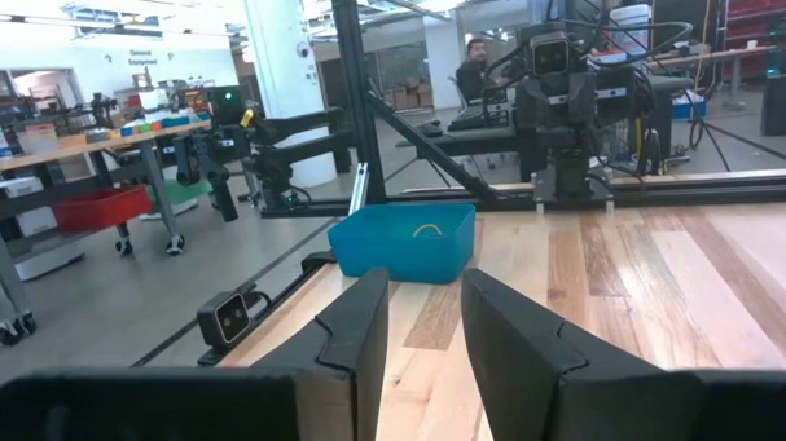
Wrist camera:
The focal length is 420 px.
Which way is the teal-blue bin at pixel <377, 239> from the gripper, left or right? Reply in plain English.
Looks like left.
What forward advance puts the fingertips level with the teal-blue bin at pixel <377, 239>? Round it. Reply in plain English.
Something like 39 cm.
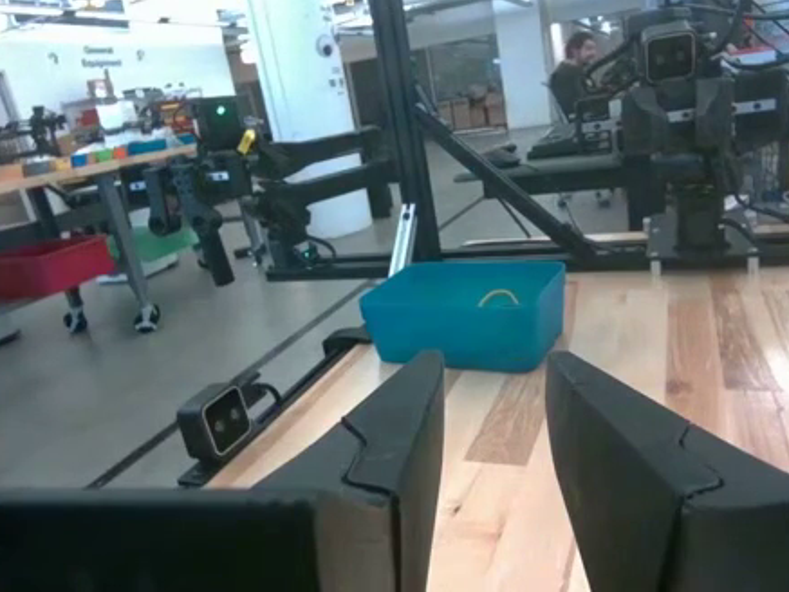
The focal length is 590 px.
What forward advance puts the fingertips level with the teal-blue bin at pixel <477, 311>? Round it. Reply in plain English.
Something like 38 cm.
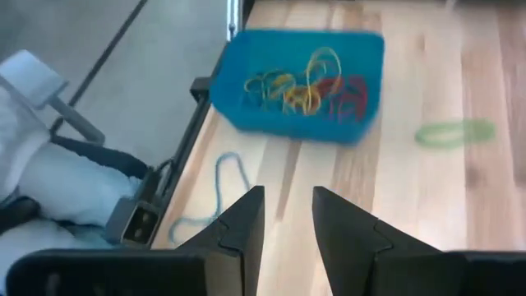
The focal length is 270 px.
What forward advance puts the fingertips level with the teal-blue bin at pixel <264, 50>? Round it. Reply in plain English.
Something like 29 cm.
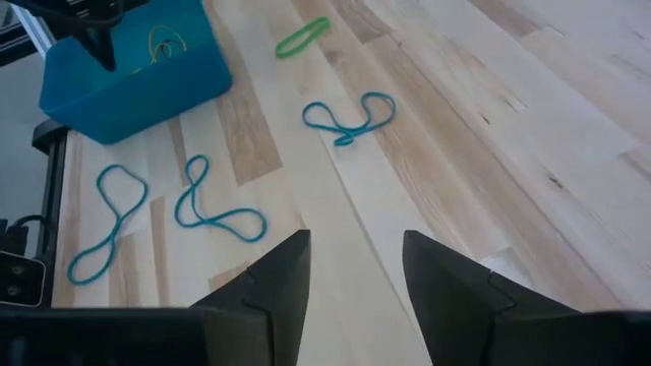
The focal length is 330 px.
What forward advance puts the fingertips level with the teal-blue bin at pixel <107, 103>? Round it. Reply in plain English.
Something like 24 cm.
